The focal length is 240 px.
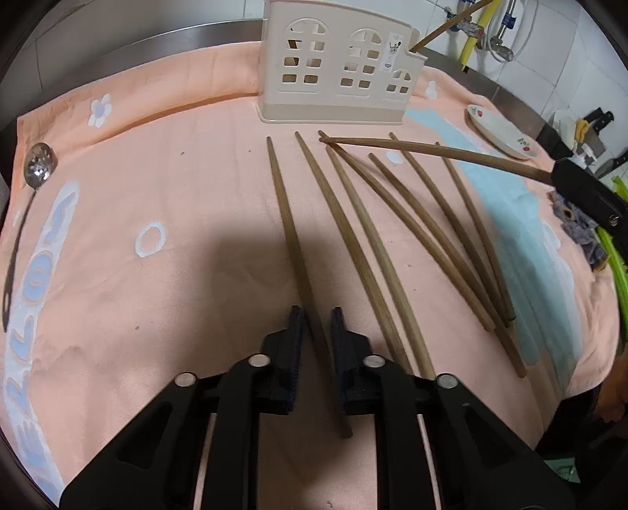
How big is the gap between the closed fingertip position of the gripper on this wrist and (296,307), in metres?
0.01

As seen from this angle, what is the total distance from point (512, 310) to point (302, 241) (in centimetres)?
17.4

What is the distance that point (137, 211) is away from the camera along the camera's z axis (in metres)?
0.15

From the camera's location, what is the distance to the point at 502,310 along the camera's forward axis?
14.2 centimetres

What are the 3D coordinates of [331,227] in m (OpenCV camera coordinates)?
(0.010, -0.017, 0.161)

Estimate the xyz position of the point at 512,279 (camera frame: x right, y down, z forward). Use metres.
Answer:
(0.179, 0.024, 0.166)

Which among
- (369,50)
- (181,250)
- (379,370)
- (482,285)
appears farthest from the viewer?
(369,50)

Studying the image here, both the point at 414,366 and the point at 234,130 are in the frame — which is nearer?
the point at 414,366

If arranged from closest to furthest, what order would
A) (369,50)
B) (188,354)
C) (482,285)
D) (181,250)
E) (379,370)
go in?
(379,370)
(188,354)
(181,250)
(482,285)
(369,50)

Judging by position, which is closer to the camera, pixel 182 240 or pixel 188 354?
pixel 188 354

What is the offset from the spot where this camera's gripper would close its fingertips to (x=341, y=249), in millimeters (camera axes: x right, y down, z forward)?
(16, -38, 23)

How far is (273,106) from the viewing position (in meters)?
0.22

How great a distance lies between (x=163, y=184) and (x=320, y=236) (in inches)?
5.28

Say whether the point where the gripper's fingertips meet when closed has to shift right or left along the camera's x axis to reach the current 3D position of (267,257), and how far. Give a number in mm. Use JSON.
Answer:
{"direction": "left", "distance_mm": 29}

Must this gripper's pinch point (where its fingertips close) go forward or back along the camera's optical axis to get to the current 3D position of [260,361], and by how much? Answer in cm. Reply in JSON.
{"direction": "back", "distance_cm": 5.4}

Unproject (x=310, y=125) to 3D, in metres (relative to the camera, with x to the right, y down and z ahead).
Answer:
(-0.006, -0.139, 0.237)

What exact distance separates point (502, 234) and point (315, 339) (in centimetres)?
21.8

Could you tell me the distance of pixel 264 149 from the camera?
0.20 metres

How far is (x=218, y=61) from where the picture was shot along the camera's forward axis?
8.29 inches

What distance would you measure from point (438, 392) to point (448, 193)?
0.20 metres

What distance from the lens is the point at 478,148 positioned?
0.31m

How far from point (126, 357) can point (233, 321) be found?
70 mm

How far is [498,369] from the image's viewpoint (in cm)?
11.9

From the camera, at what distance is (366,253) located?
0.15m

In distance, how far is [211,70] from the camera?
0.21m

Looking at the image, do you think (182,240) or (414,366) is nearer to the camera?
(414,366)

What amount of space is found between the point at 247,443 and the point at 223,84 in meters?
0.34
